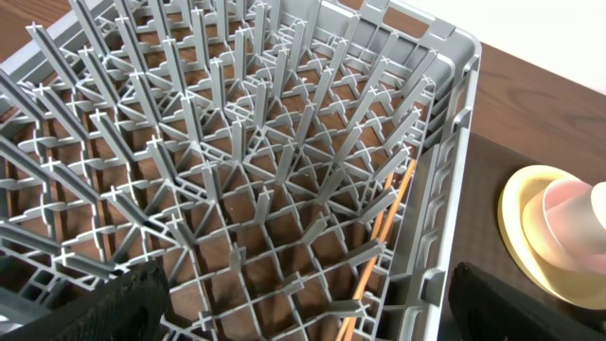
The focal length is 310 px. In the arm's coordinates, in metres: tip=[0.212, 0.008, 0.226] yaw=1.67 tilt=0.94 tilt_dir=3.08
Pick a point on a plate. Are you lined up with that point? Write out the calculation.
Plate: at (525, 236)
Going straight down, the gripper lands at: (254, 309)
Offset right in the image ≈ 0.328 m
Offset up in the image ≈ 0.087 m
Image right, in the arm's axes = (cos(yaw), sin(yaw)) = (cos(1.67), sin(1.67)) = (-0.099, 0.995)
Image up, in the arm's axes = (-sin(yaw), cos(yaw)) = (-0.995, -0.099)
Move = offset right * image right + offset up * image up = 0.328 * (-0.099, 0.995) + 0.087 * (-0.995, -0.099) = (-0.119, 0.318) m
Goal = tip + move = (0.212, 0.008) + (-0.119, 0.318) = (0.093, 0.326) m
Length of the move = sqrt((-0.119)^2 + 0.318^2) = 0.340 m
Lined up (within 0.02 m)? 0.340 >= 0.02, so no
